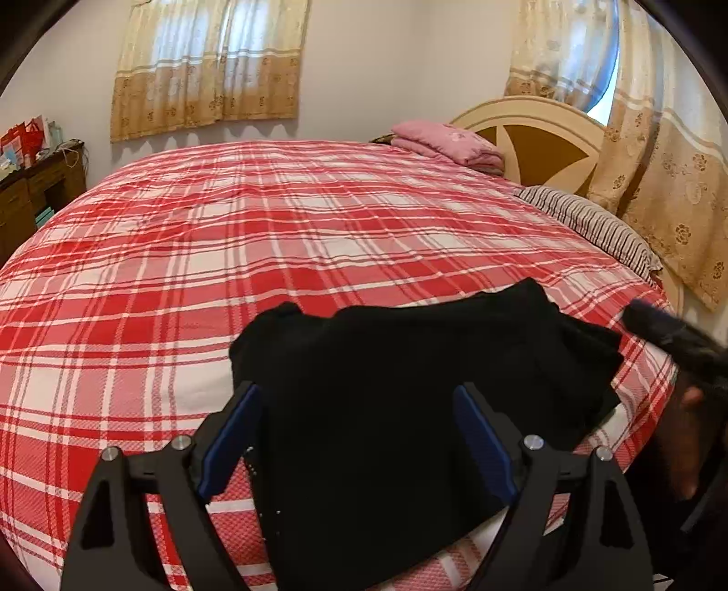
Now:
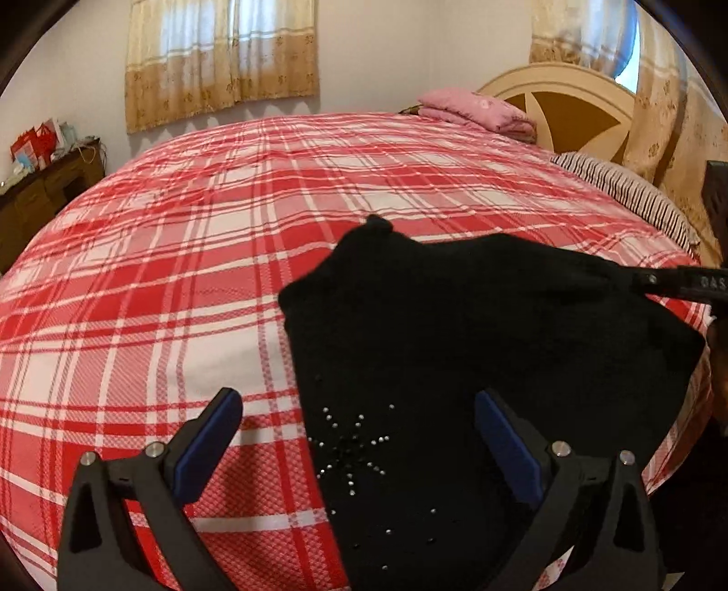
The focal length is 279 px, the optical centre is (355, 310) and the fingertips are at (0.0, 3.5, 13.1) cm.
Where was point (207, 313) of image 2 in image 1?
[190, 345]
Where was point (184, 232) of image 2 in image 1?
[167, 267]
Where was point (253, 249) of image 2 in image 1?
[227, 291]
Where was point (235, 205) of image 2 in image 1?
[211, 244]
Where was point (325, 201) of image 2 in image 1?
[289, 247]
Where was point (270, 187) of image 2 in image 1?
[243, 228]
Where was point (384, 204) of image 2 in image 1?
[340, 251]
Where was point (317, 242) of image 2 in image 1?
[279, 289]
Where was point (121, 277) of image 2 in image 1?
[113, 304]
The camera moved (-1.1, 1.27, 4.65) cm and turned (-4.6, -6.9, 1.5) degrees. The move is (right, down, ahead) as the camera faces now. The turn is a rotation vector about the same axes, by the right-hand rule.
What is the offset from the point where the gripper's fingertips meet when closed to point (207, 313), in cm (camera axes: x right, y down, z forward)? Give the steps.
Same point in image 1: (190, 345)
Lens distortion: too large to triangulate
Depth by eye ≈ 15.4 cm
Right of the camera ≈ -9.1 cm
Down from the camera ≈ 0.2 cm
Offset = (right, down, depth) − fingertips = (-9.1, 0.2, 15.4) − (0.0, 3.5, 13.1) = (-9.1, -3.3, 2.3) cm
Between the fingers? no
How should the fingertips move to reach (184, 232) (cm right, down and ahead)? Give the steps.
Same point in image 1: (167, 267)
Lens distortion: too large to triangulate
Depth by eye ≈ 22.6 cm
Right of the camera ≈ -16.5 cm
Down from the camera ≈ -7.6 cm
Offset = (right, down, depth) − fingertips = (-16.5, -7.6, 22.6) − (0.0, 3.5, 13.1) = (-16.5, -11.1, 9.5) cm
Between the fingers? no
